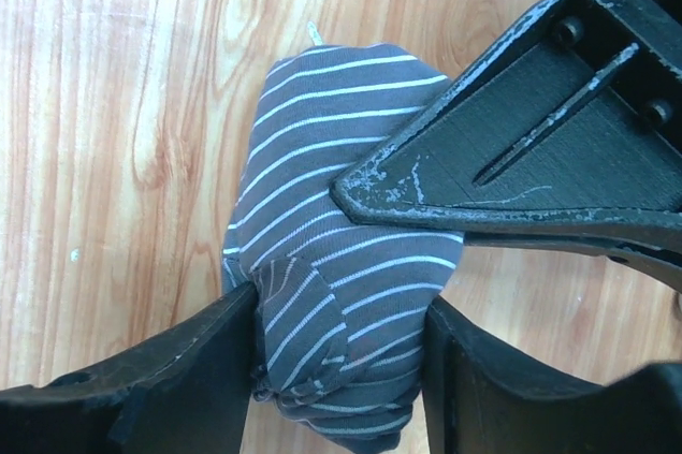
lateral offset of the striped cloth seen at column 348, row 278 from the gripper fingers in mm? 4 mm to the right.
Report the depth value at the striped cloth. Report lengths in mm. About 117 mm.
